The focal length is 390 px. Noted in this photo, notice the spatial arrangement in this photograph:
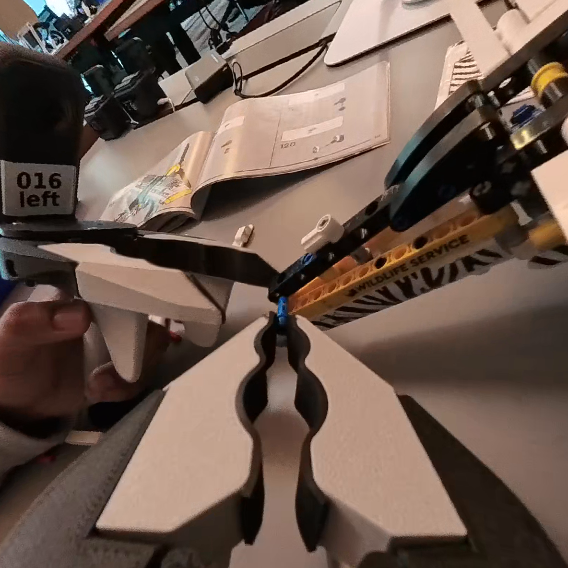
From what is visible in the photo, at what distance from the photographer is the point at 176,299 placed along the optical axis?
14.6 cm

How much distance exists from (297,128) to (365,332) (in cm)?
23.4

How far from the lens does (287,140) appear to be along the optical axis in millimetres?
360

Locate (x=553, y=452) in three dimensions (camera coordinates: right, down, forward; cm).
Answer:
(9.3, 5.8, 12.4)

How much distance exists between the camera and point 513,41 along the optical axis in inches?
5.10

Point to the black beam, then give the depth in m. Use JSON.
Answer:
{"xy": [301, 273], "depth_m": 0.164}

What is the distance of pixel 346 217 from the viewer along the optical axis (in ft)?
0.882

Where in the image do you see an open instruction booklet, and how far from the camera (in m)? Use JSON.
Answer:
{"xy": [271, 141], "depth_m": 0.366}

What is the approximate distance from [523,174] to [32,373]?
0.244m

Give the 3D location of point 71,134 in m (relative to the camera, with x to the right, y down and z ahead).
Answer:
(-0.118, -0.080, 0.235)

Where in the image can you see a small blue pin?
(282,306)

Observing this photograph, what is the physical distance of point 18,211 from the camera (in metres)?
0.231

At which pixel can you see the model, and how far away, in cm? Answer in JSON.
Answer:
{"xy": [421, 260], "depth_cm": 13.7}

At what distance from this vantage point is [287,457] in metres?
0.171

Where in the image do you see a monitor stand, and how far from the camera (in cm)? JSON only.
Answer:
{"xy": [381, 21], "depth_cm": 44.2}

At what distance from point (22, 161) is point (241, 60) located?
1.631 ft

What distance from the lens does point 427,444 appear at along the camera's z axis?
2.97 inches

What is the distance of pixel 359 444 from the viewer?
0.247 feet
